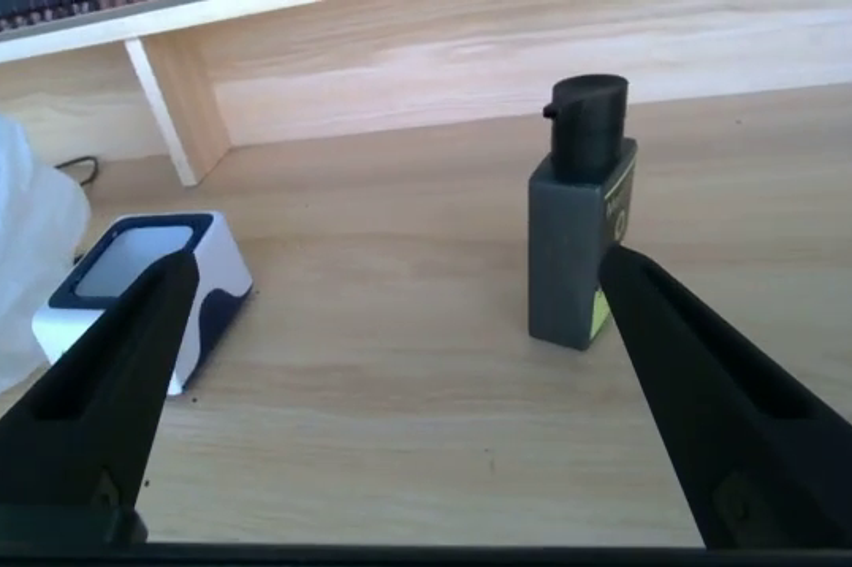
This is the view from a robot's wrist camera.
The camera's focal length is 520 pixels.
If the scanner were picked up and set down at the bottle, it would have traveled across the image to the right.
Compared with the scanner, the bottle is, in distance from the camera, farther.
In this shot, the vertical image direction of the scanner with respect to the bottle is down.
